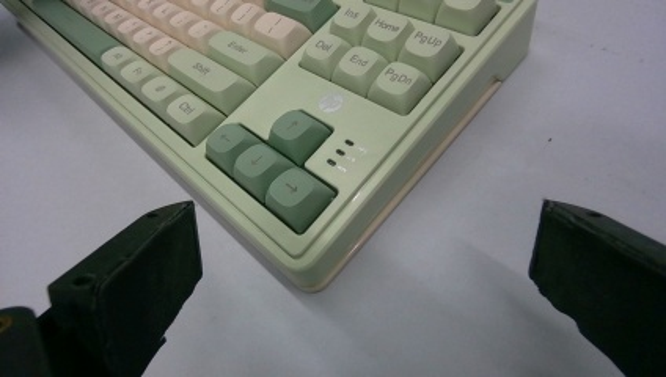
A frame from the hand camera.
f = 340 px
How far away does the spot at pixel [472, 51] sit from the point where this was shot in centimetres?
=> 13.1 centimeters
How far is the spot at pixel [564, 134] located from the spot at pixel [225, 175] in centimetres?
=> 13.4 centimeters
Which is further off, the spot at pixel [456, 234] or the spot at pixel [555, 336]?
=> the spot at pixel [456, 234]
Let me know the depth of the spot at pixel [564, 134]. Report lengths in centimetres.
=> 13.5 centimeters
Give me the depth of the spot at pixel [247, 156]. Report lengths in centimetres.
=> 12.2 centimeters
Work out how far the spot at pixel [225, 175] is from the camera's viewpoint. Report lengths in centimetres.
=> 12.9 centimeters
